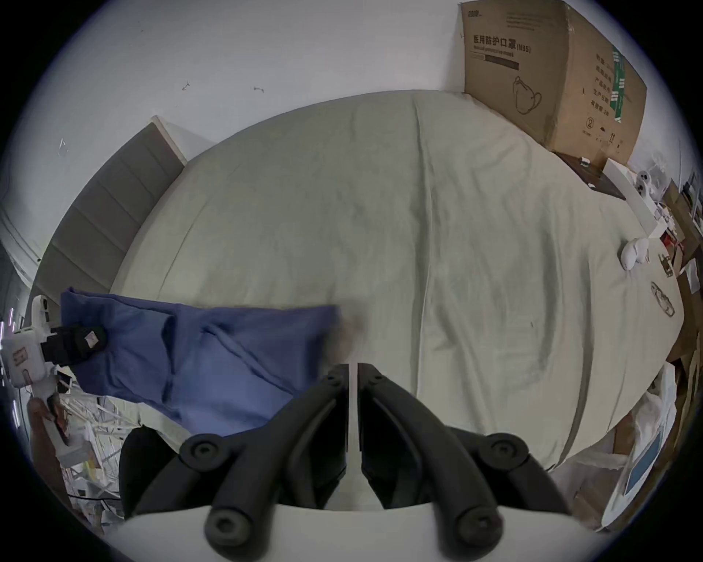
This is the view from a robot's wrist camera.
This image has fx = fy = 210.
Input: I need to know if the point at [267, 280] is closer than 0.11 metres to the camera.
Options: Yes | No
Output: No
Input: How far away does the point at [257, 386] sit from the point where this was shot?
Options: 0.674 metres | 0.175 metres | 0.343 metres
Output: 0.175 metres
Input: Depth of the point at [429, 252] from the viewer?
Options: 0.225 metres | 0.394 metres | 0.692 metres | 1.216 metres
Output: 0.225 metres
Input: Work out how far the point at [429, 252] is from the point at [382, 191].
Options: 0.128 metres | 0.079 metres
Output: 0.128 metres
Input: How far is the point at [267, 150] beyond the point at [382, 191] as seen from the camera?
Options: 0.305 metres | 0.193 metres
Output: 0.193 metres
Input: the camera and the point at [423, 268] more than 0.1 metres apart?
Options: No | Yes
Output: Yes
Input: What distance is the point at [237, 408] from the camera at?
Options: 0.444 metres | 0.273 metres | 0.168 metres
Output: 0.168 metres
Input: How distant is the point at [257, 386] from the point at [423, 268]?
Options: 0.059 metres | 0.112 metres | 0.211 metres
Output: 0.211 metres
